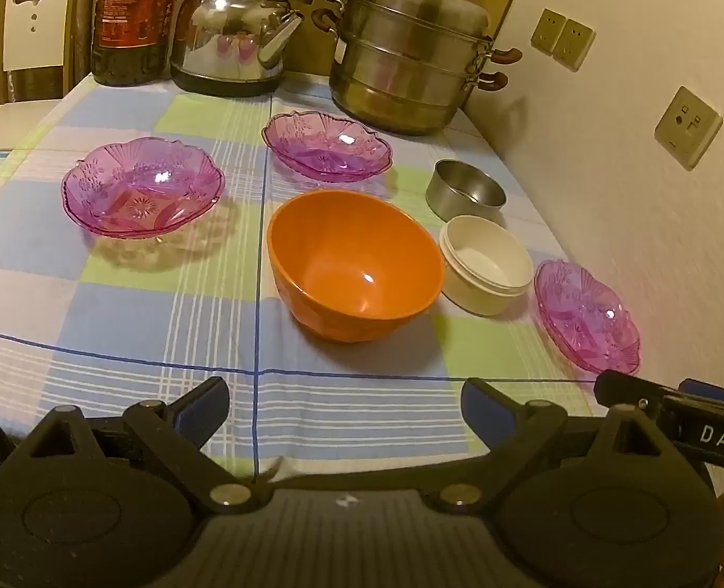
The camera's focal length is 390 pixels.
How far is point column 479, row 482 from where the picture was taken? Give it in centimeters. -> 6.4
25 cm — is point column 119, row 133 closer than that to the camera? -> no
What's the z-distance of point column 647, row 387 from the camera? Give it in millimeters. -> 144
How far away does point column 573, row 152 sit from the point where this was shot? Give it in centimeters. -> 56.3
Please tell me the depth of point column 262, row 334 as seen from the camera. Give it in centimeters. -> 33.1
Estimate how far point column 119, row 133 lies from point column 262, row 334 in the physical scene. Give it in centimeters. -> 39.5
